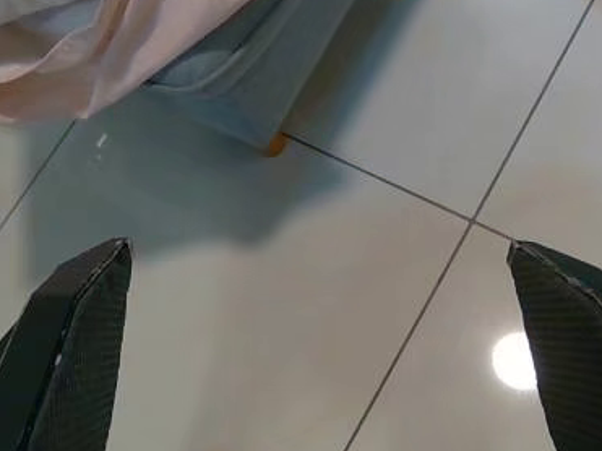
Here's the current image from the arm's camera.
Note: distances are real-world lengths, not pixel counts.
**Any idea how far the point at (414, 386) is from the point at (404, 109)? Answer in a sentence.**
The actual distance between the point at (414, 386) and the point at (404, 109) is close to 36.4 cm.

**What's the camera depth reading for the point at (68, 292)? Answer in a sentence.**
From the viewpoint of this photo, the point at (68, 292) is 8.8 cm away.

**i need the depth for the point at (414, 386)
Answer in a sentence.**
The estimated depth of the point at (414, 386) from the camera is 77.6 cm.

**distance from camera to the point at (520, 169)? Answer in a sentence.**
Along the camera's viewing axis, the point at (520, 169) is 83.5 cm out.

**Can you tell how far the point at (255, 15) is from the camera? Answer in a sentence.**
The point at (255, 15) lies at roughly 52.1 cm from the camera.

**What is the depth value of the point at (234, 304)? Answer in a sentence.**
The point at (234, 304) appears at a camera distance of 85.6 cm.

